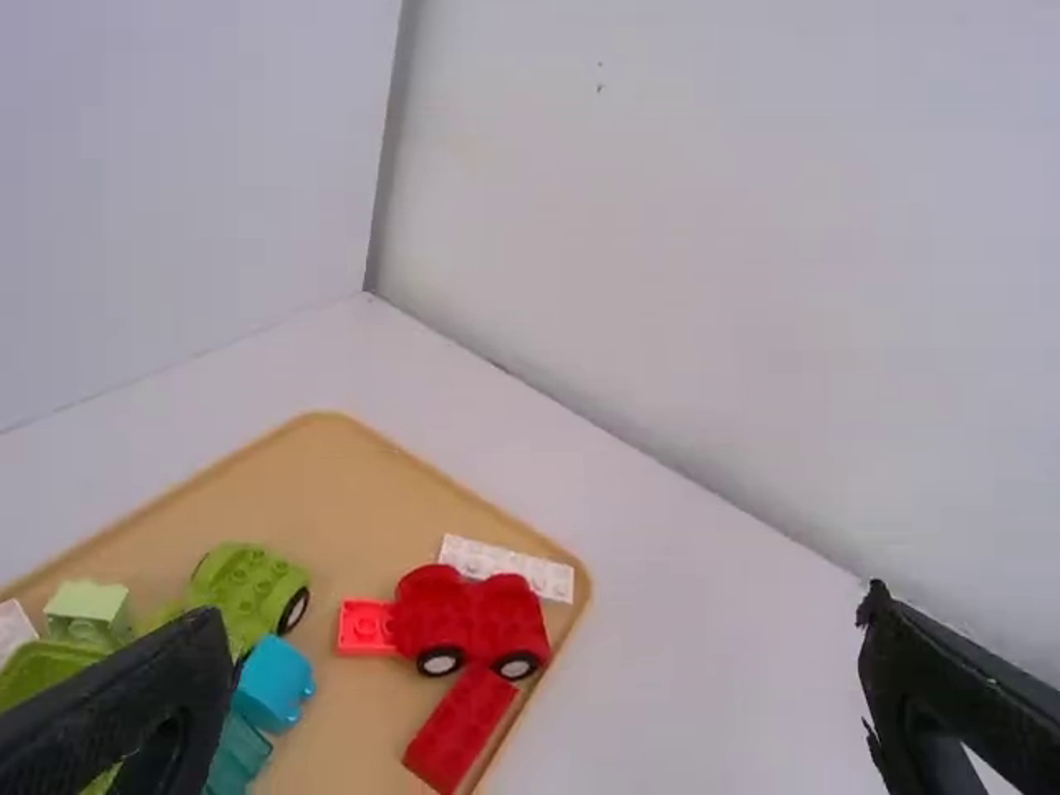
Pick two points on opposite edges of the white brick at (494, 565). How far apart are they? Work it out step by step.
Physical size ≈ 9.7 cm
Opposite edges: (439, 550), (573, 587)
Size in the image = √((573 - 439)² + (587 - 550)²) = 139 px
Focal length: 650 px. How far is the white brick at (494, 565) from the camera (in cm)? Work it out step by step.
Depth = focal length · physical size / size in the image = 650 · 9.7 / 139 = 45.4 cm
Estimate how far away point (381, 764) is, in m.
0.334
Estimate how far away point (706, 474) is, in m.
0.630
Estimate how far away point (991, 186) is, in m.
0.437
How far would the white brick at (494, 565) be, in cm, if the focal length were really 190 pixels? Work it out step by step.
Depth = focal length · physical size / size in the image = 190 · 9.7 / 139 = 13.3 cm
